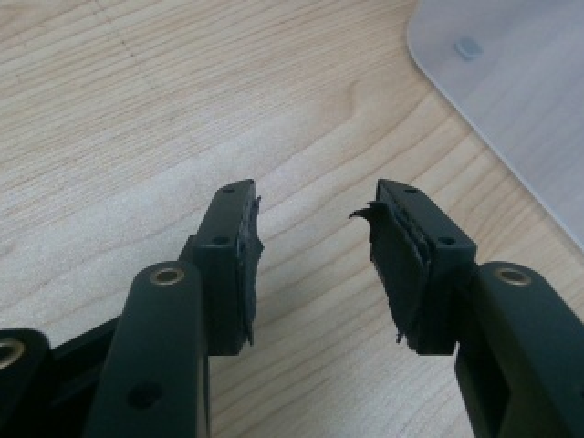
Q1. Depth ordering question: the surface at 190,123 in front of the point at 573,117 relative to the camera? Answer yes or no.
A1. Yes

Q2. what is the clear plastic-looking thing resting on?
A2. it's resting on the light wood-grain surface.

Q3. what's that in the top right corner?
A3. it's a translucent, pale plastic-looking object with a rounded corner.

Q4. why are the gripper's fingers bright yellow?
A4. they aren't yellow, they're black.

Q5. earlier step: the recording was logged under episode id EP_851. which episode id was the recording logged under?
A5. the recording was logged under EP_851.

